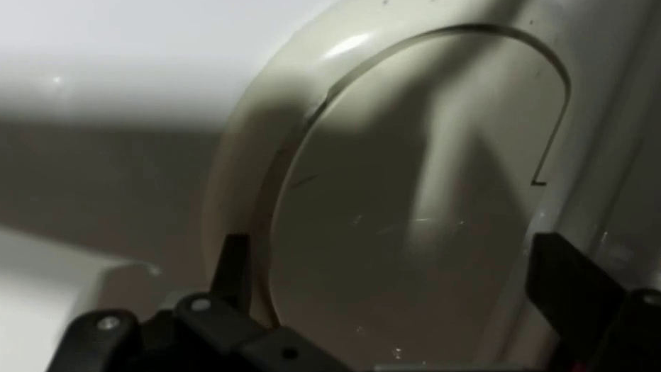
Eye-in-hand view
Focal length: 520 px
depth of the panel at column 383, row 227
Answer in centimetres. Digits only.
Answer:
18.1
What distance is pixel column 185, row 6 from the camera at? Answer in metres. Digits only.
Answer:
0.132
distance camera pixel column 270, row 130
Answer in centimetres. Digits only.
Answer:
15.2
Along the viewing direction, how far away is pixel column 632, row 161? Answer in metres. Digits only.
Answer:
0.242
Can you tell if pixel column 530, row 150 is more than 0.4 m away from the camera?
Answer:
no
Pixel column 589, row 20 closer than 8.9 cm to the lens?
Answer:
no
